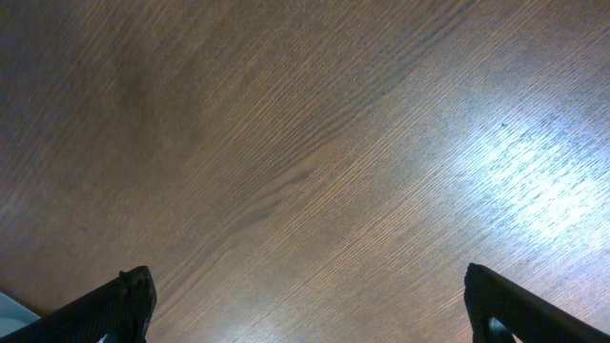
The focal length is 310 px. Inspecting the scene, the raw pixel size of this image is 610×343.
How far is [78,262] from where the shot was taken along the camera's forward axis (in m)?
0.302

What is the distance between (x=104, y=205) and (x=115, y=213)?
13 millimetres

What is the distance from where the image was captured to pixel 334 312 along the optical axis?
0.299 meters

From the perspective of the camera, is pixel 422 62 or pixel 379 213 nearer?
pixel 422 62

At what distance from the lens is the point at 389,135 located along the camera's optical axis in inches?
9.81

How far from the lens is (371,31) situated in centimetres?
22.9

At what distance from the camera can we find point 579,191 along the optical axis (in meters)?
0.251

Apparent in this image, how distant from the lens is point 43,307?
0.320 m

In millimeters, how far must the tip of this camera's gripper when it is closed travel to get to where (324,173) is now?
171

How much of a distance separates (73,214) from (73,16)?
17.3 cm

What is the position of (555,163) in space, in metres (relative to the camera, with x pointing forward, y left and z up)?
(0.246, -0.204, 0.006)

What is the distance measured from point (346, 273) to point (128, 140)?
22.7 centimetres

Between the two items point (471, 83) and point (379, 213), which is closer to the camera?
point (471, 83)

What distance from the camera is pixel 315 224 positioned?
27.5 cm

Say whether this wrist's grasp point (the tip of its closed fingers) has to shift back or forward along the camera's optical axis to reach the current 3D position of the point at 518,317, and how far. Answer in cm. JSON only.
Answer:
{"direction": "back", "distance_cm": 2.8}

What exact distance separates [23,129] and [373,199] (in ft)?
1.021

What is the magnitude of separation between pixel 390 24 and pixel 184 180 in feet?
0.688

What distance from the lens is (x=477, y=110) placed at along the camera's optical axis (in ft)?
0.786

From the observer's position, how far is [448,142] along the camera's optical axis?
24.8cm

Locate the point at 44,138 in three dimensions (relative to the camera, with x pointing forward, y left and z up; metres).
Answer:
(0.270, 0.227, 0.028)

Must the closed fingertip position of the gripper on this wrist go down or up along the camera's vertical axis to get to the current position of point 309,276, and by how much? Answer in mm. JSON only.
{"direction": "down", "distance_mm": 65}

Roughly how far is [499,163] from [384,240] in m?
0.114

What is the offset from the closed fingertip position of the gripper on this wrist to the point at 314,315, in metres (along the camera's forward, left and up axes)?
(0.207, -0.012, -0.108)

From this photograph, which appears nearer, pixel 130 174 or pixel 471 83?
pixel 471 83

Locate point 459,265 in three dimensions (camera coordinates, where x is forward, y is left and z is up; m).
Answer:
(0.277, -0.142, -0.086)
